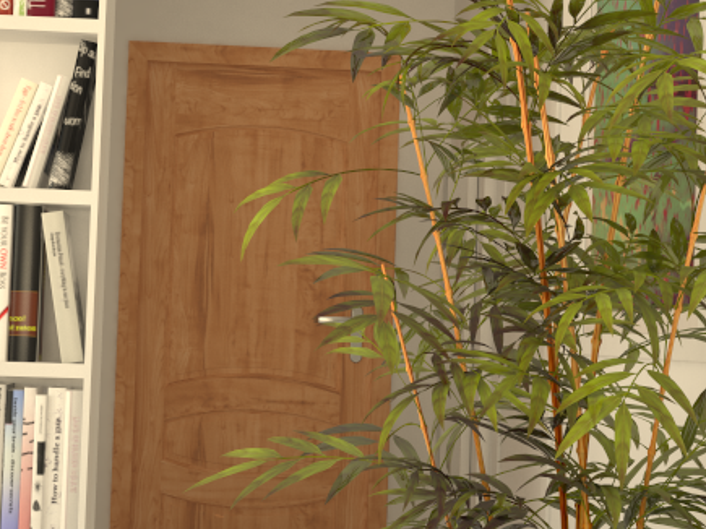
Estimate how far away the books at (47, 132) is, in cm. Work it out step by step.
Opposite edges: (64, 76), (29, 188)
Physical span ≈ 25.1 cm
Apparent span = √((64 - 29)² + (188 - 76)²) = 117 px
Focal length ≈ 1440 px
Distance from the camera = focal length · physical span / apparent span = 1440 · 25.1 / 117 = 308.9 cm
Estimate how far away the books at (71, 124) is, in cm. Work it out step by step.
Opposite edges: (92, 42), (58, 188)
Physical span ≈ 32.1 cm
Apparent span = √((92 - 58)² + (188 - 42)²) = 150 px
Distance from the camera = focal length · physical span / apparent span = 1440 · 32.1 / 150 = 308.2 cm
